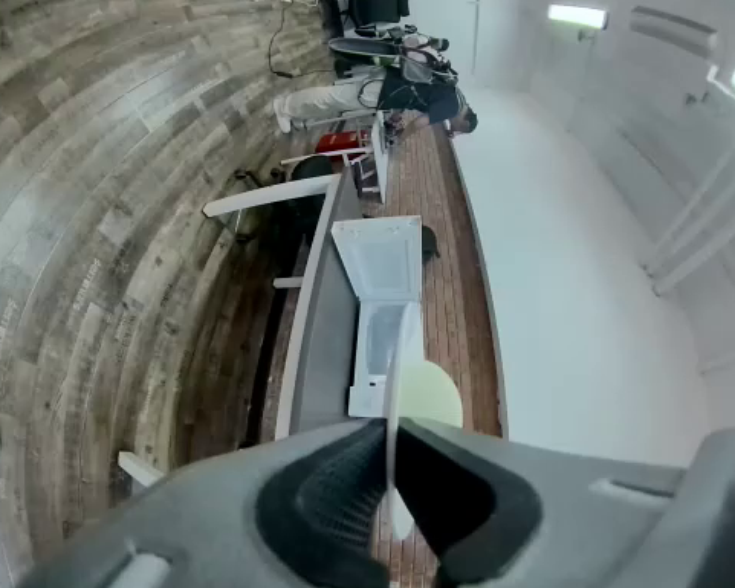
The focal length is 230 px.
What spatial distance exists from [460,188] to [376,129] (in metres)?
0.894

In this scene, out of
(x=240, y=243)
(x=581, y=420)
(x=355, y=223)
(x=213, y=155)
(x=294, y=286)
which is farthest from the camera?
(x=294, y=286)

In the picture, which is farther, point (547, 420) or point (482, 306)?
point (482, 306)

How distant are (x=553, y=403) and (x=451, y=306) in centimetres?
79.8

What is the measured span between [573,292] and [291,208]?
5.828 feet

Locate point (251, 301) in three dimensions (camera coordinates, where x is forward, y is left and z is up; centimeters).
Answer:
(135.7, 71.3, -4.0)

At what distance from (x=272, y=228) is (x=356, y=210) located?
906mm

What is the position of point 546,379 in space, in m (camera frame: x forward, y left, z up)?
(0.919, -0.901, -0.428)

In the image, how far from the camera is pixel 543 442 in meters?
0.778

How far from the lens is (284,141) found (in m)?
1.682

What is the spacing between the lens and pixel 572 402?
825 millimetres

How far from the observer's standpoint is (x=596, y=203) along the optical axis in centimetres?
141.6

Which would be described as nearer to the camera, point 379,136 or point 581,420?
point 581,420

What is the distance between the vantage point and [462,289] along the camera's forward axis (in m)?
1.406

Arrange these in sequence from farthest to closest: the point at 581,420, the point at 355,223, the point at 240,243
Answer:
the point at 240,243 → the point at 581,420 → the point at 355,223

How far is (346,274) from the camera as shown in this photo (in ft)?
2.632

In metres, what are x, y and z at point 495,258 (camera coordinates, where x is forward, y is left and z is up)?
(1.323, -0.806, 0.234)

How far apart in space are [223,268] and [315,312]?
896 mm

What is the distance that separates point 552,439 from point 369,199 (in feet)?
7.044

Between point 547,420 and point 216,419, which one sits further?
point 216,419

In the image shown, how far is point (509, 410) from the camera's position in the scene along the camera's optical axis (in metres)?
0.895

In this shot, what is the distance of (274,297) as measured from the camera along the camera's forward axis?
5.202 ft

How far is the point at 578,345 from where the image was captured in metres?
0.950
